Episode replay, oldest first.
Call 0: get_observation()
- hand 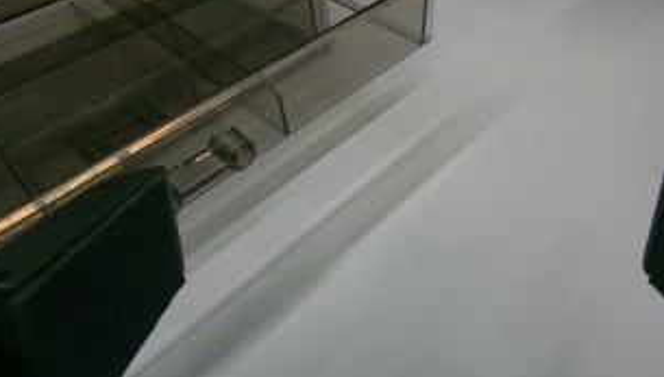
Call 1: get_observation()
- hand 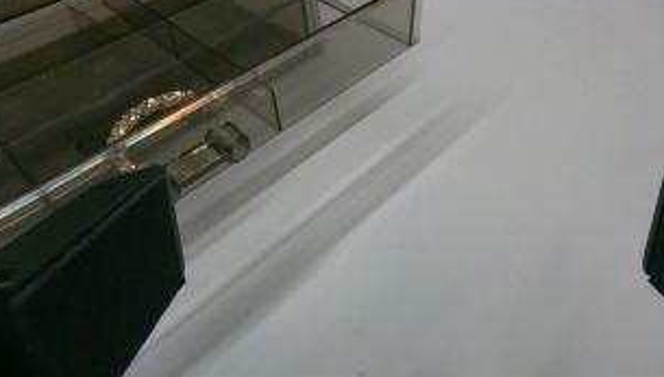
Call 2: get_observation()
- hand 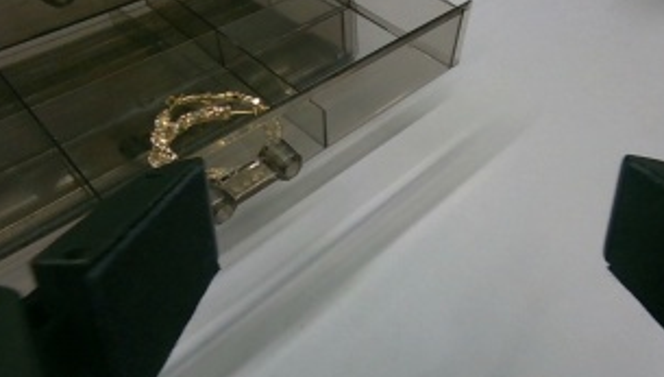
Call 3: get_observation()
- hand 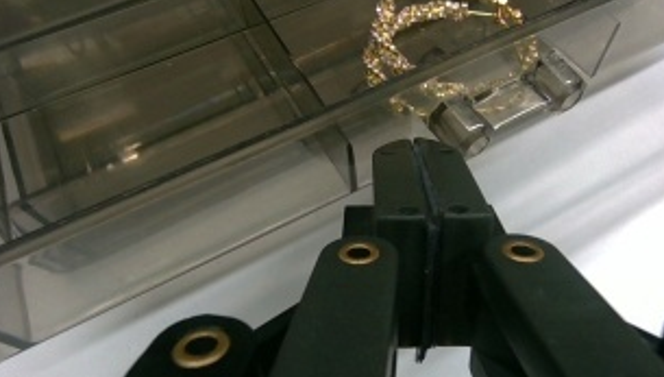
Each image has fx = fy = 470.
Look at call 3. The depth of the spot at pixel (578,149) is 0.157 m.
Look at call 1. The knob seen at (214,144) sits 0.149 m from the camera.
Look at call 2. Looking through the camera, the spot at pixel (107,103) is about 0.189 m away.
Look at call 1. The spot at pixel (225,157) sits 0.149 m from the camera.
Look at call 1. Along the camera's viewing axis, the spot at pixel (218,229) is 0.191 m out.
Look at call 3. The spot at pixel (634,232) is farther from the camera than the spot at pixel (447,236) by 0.061 m.
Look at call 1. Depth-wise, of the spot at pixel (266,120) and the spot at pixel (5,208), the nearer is the spot at pixel (5,208).
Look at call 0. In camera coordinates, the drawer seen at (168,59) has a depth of 0.201 m.
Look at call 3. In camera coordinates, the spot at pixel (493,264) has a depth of 0.071 m.
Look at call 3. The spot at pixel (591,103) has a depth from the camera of 0.166 m.
